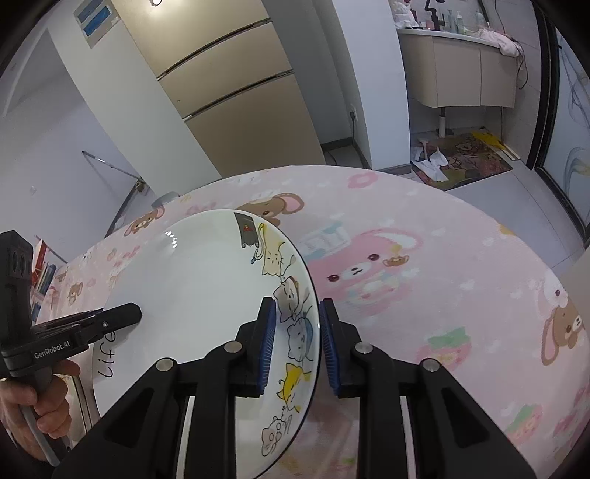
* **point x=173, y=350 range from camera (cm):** 14.7
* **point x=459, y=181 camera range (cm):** 99.7
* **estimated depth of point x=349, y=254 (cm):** 14.9
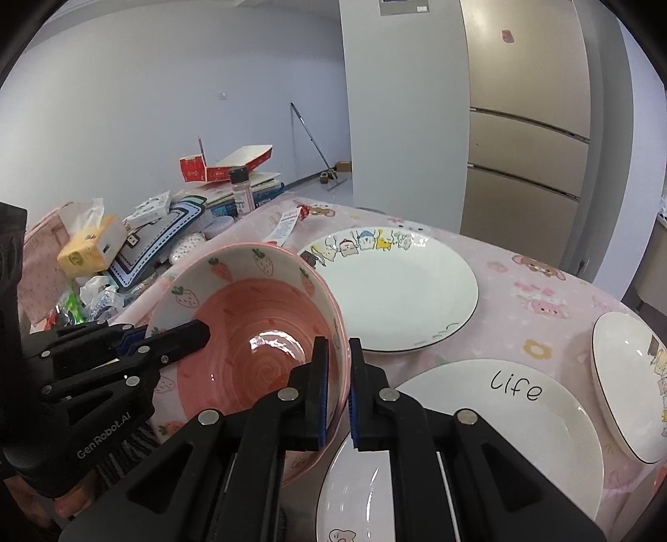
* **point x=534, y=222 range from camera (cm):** 79.8
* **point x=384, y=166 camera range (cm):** 167.3
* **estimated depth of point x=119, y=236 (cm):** 32.3
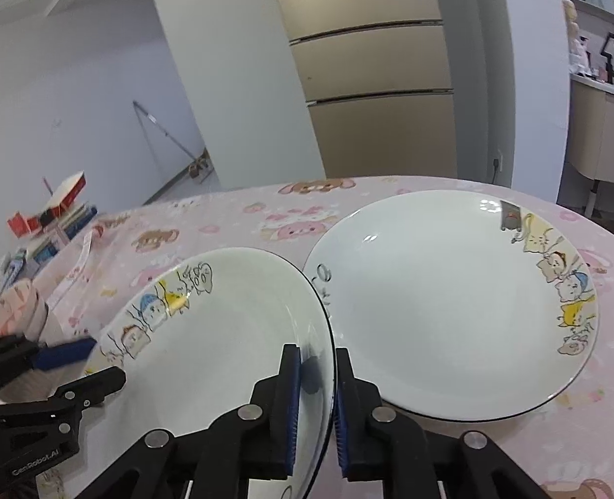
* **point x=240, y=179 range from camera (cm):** 199.6
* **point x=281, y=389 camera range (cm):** 8.4
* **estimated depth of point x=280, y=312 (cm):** 14.9
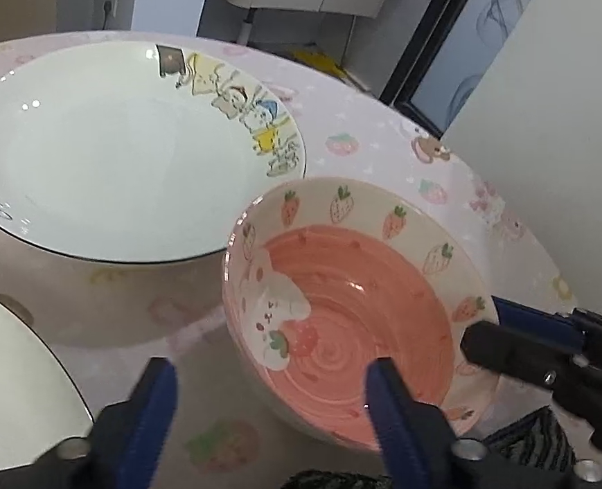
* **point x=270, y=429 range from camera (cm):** 17.2
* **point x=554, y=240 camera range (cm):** 38.9
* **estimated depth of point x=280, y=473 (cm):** 16.1
